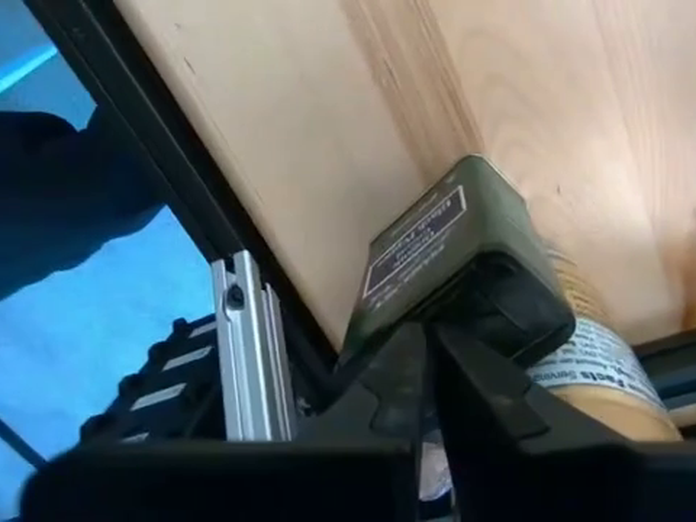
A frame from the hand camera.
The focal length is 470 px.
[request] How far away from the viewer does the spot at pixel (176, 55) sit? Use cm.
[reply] ~16.5 centimeters
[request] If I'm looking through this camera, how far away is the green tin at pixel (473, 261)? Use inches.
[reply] ~3.9 inches
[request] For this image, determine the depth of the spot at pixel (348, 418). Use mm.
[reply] ~61 millimeters
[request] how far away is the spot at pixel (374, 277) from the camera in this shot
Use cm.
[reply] ~14.1 centimeters
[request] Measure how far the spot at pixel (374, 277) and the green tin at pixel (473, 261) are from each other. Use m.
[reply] ~0.046 meters
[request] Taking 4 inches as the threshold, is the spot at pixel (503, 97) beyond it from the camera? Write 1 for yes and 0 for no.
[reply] 1
